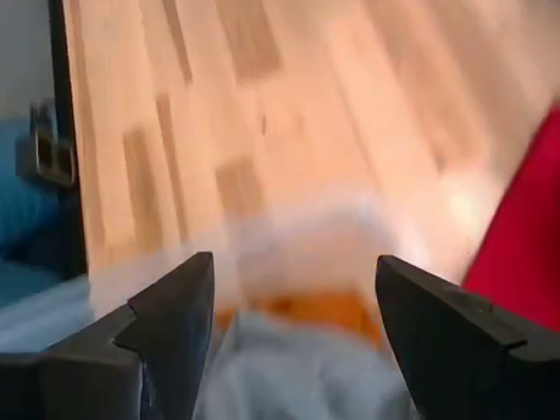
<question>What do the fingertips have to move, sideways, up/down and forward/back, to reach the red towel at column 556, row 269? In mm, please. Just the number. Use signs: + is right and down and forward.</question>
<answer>+192, +81, +139</answer>
